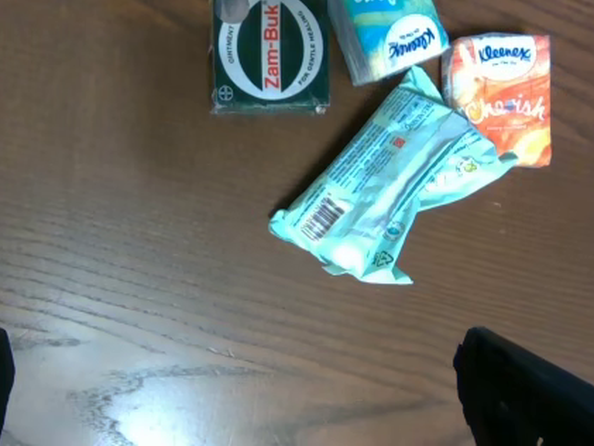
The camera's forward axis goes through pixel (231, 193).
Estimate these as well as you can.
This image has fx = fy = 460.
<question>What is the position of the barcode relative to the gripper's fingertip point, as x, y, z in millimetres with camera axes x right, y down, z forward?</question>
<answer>(53, -23, 149)</answer>
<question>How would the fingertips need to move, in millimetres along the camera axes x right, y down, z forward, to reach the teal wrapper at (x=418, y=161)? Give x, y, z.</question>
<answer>(99, -50, 146)</answer>
